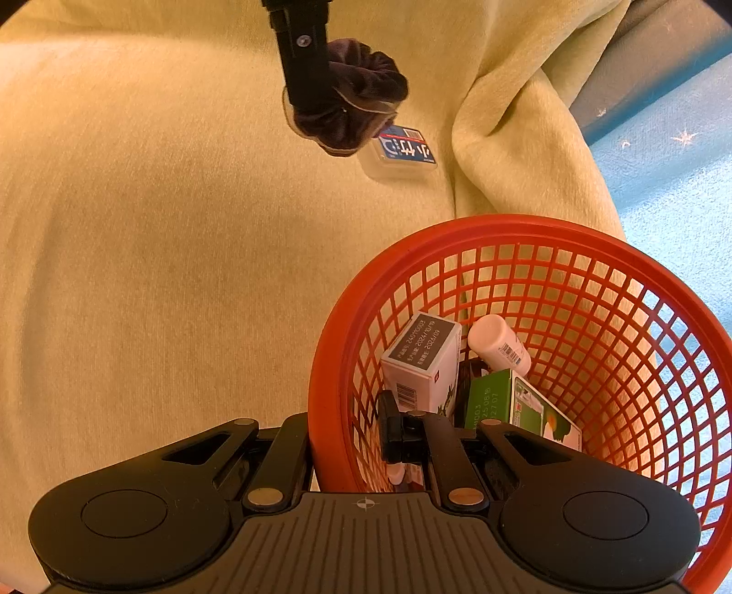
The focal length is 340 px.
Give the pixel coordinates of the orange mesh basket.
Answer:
(503, 228)

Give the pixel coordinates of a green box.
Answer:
[508,402]

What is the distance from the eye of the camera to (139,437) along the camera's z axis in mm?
190

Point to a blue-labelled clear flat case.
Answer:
[407,149]

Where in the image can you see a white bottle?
(498, 347)

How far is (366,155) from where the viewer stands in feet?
0.943

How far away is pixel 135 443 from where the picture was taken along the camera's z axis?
0.189 m

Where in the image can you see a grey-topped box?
(422, 366)

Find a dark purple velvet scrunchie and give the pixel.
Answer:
[362,92]
